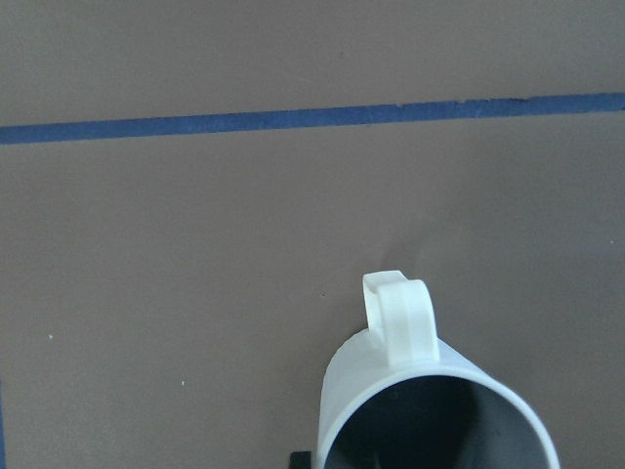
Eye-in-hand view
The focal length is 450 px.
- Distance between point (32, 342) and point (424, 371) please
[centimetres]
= 21.6
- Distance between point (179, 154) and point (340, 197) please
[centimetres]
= 9.2
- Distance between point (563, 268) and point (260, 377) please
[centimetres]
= 17.5
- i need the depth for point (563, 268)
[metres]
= 0.244
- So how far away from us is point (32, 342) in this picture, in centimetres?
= 25.5
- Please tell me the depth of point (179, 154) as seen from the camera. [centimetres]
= 25.0
